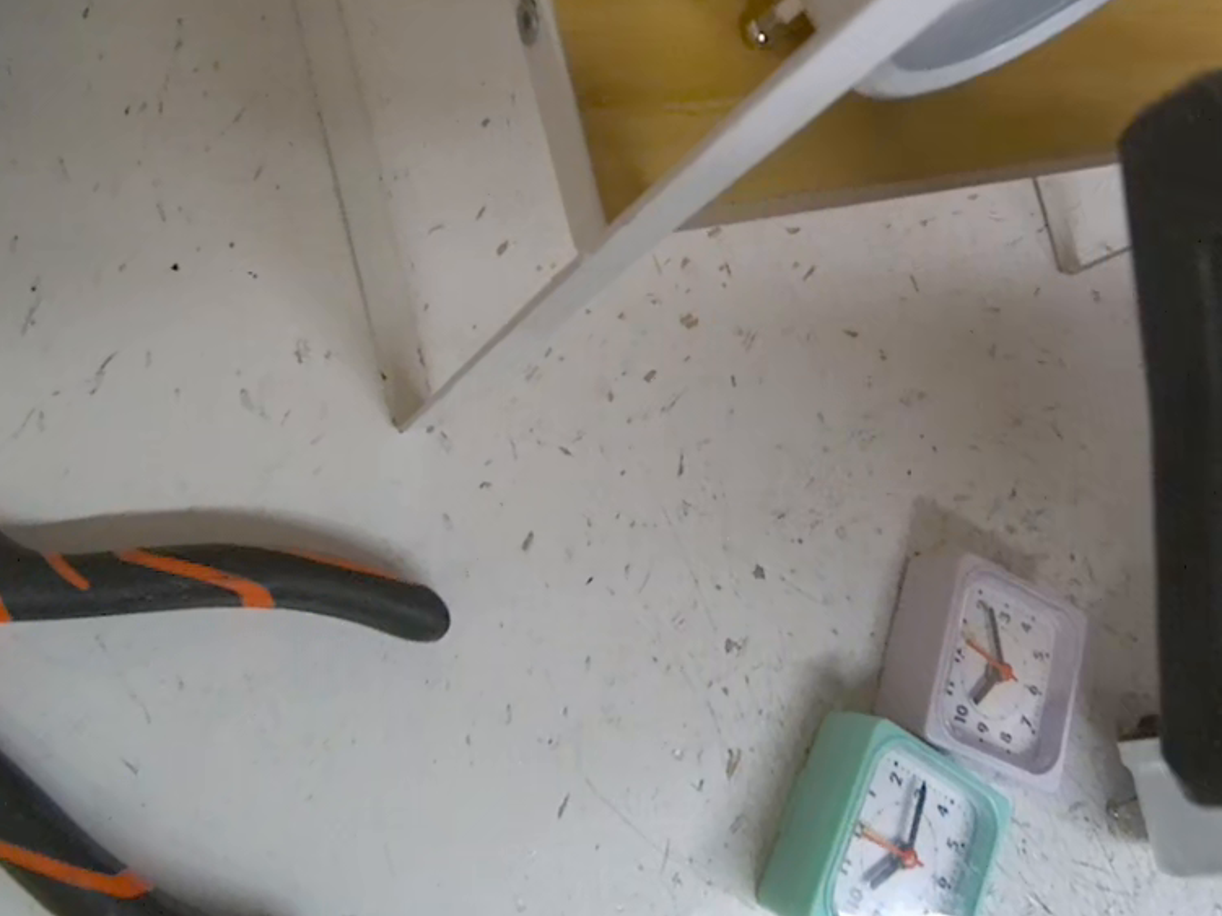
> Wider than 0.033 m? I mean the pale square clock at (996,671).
yes
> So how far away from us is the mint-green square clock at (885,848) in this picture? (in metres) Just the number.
0.317
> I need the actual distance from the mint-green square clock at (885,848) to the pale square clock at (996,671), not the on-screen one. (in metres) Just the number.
0.069
